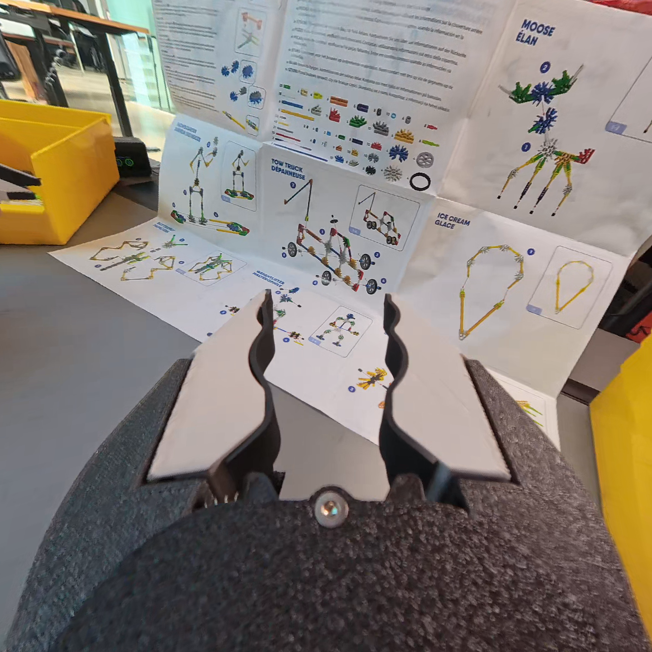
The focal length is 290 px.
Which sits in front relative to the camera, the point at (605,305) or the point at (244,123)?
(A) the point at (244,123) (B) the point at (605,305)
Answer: B
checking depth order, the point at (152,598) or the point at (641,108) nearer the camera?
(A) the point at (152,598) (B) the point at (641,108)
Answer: A
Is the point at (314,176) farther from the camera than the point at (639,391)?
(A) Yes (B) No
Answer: A
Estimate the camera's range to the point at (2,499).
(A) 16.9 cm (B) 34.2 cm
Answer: A
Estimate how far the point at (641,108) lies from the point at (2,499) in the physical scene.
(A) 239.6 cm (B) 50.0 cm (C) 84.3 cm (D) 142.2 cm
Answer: B
